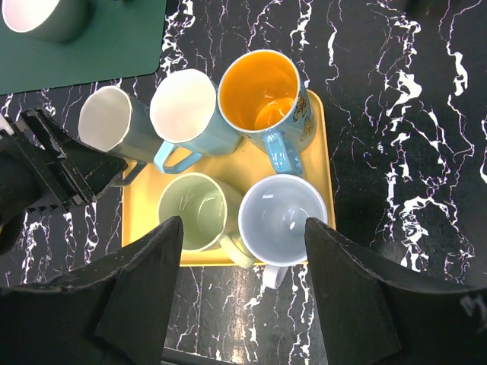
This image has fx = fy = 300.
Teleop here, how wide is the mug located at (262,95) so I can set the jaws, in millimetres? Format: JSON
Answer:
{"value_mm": 73}
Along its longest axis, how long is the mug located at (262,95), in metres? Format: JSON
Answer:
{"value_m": 0.128}
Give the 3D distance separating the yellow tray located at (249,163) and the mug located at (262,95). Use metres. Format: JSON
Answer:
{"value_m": 0.091}
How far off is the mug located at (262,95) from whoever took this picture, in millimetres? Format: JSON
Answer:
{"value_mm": 367}
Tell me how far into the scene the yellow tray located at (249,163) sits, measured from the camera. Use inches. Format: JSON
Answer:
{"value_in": 15.9}
